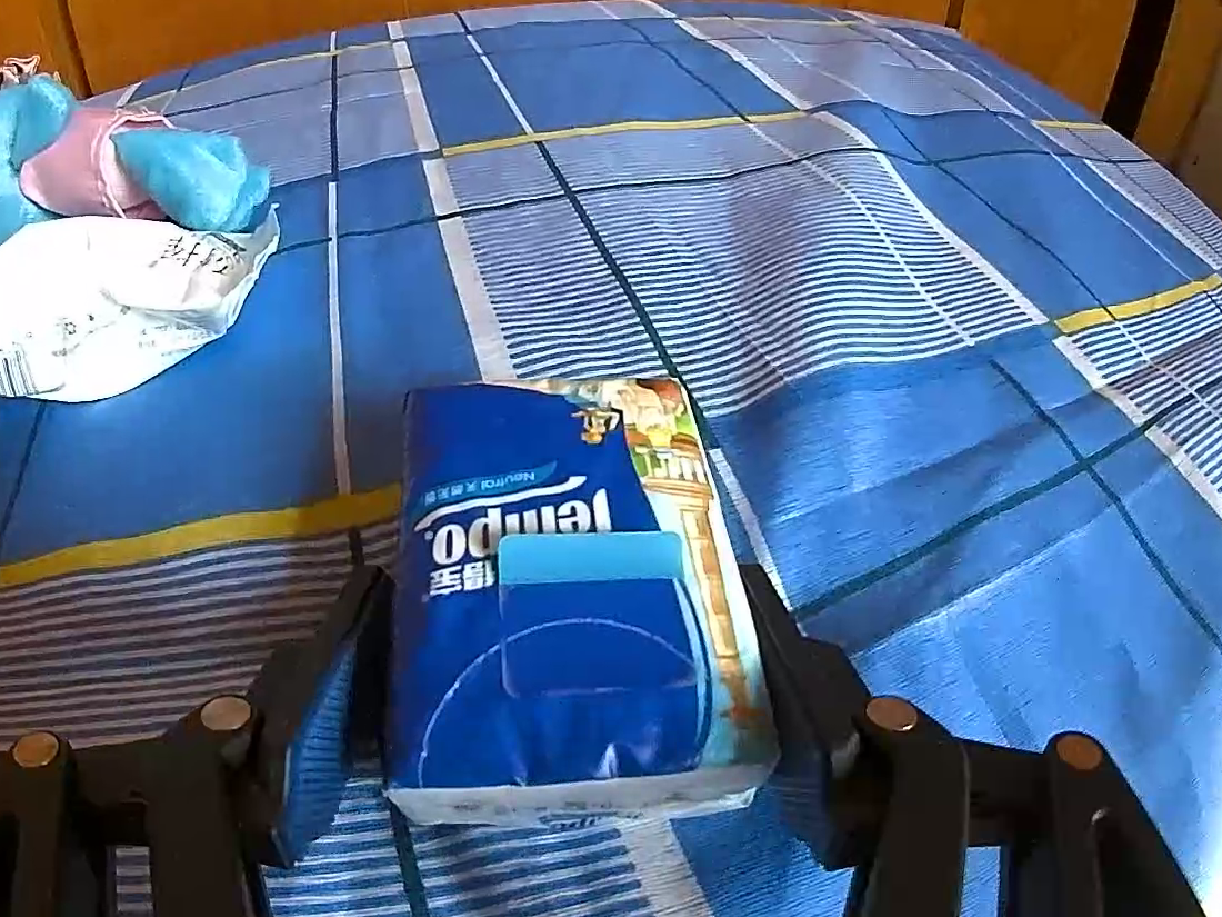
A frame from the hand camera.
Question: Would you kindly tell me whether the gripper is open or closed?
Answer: Open, with its jaws apart around an object.

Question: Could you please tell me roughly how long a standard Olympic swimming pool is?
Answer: 50 metres.

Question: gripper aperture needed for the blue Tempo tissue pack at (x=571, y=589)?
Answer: Close to 5.0 centimeters.

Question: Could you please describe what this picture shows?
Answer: A black two-jawed gripper is around a blue Tempo pack above a blue plaid cloth, with a white package and a fuzzy blue and pink item off to the left.

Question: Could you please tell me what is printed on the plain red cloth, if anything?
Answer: The cloth isn't plain red; it is mostly blue with a plaid pattern of white, yellow and dark lines.

